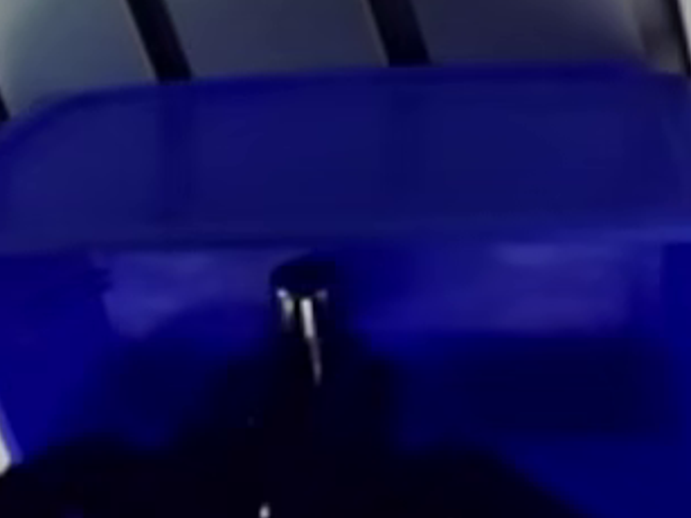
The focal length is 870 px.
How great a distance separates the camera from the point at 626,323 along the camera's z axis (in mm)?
182

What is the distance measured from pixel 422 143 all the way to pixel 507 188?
0.022 m

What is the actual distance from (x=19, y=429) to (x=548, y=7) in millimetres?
154

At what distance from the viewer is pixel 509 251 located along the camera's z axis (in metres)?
0.182

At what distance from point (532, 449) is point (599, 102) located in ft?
0.290

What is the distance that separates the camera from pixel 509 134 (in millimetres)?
129

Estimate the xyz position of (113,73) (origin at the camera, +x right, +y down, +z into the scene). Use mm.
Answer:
(-52, -41, 184)

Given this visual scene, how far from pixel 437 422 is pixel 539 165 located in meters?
0.100

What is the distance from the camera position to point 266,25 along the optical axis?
172 millimetres

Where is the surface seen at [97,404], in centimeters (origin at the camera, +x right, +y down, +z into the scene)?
(-6.4, 3.6, 21.3)

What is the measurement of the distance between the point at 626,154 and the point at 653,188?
1.3cm

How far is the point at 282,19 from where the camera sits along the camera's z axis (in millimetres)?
170

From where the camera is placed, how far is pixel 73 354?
207 mm

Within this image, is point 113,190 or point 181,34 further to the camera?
point 181,34

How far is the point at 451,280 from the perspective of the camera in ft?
0.615

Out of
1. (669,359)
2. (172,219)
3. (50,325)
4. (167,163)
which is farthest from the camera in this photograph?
(50,325)

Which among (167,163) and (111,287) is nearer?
(167,163)

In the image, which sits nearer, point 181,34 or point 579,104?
point 579,104

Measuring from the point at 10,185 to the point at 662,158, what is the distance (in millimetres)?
102

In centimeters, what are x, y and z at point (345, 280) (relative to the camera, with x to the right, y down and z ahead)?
(0.0, 0.5, 19.3)

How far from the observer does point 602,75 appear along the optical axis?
157 millimetres

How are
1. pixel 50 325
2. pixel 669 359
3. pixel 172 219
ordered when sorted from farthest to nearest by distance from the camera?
pixel 50 325 > pixel 669 359 > pixel 172 219

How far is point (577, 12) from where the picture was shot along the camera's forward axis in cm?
15.7
